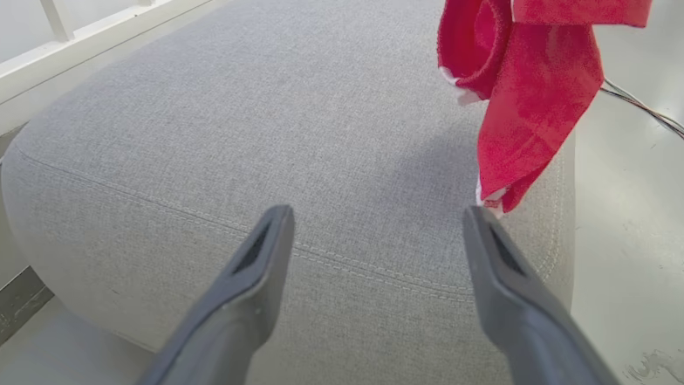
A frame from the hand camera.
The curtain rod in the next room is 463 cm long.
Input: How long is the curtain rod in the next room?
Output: The curtain rod in the next room is 463 cm long.
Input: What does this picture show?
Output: A gripper's two dark grey fingers point toward a grey upholstered surface, with a red piece of fabric with white edging hanging above it at the upper right.
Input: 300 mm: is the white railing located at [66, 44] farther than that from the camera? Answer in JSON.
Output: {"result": true}
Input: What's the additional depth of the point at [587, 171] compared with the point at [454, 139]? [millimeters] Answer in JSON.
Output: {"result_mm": 512}
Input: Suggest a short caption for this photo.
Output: Red cloth over grey upholstery
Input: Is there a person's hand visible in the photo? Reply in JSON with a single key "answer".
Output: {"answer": "no"}
